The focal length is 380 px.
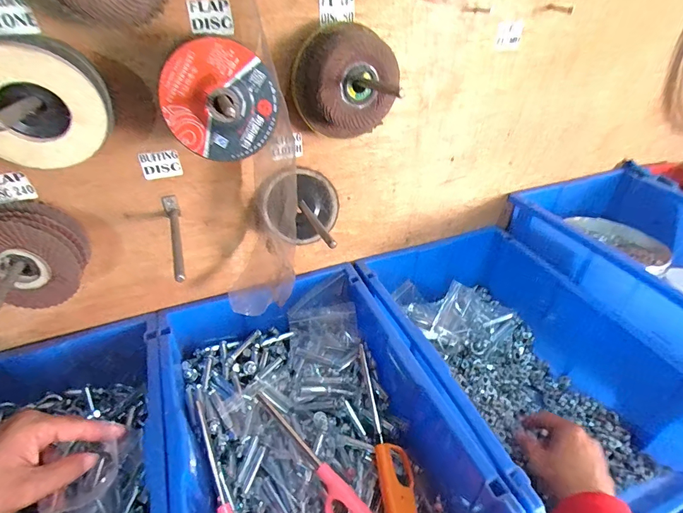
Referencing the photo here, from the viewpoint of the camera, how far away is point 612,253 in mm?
546

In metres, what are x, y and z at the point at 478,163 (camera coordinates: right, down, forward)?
(0.219, -0.148, 0.606)

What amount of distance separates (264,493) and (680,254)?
79.0 cm

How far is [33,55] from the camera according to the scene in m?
0.262

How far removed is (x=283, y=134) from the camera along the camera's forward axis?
1.485ft

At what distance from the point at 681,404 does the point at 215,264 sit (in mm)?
620

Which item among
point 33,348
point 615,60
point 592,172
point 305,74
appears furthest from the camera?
point 592,172

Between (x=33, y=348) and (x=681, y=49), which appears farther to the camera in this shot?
(x=681, y=49)

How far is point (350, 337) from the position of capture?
1.882 feet

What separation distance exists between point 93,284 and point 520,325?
25.81 inches

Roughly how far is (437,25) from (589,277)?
0.427 meters

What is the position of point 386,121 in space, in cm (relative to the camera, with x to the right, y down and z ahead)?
(6.0, -18.0, 50.7)

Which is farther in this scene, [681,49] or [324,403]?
[681,49]

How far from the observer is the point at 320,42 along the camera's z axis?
388mm

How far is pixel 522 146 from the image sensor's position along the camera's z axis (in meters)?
0.620

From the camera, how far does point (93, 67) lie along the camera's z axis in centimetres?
33.5

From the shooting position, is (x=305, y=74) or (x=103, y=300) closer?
(x=305, y=74)

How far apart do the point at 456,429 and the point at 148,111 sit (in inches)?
18.27

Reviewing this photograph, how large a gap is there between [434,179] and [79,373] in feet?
1.913

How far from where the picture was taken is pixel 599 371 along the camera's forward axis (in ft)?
1.873

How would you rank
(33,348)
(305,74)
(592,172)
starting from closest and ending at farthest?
(305,74) → (33,348) → (592,172)

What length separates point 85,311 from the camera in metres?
0.491

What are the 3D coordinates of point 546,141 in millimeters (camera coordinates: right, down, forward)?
(344, -192, 634)
